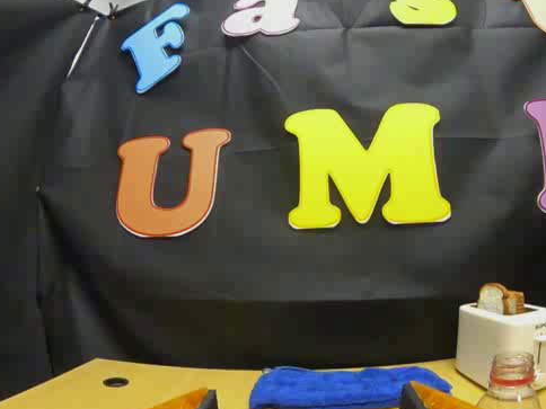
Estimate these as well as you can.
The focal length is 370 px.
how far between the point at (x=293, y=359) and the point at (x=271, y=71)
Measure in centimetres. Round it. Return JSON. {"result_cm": 77}
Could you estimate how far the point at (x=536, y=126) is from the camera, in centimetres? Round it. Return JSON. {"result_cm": 64}
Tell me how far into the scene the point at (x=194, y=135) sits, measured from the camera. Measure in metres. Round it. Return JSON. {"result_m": 0.87}
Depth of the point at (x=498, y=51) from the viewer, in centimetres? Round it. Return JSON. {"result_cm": 72}
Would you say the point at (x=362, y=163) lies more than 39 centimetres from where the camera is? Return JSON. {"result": true}
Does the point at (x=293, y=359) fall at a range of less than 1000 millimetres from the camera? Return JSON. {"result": true}
